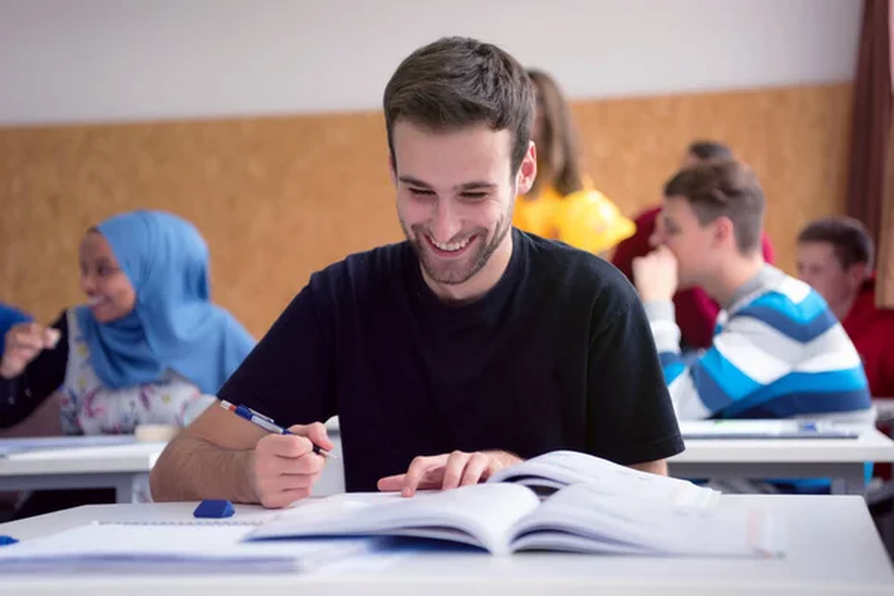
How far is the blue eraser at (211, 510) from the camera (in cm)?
130.7
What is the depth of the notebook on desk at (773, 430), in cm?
241.7
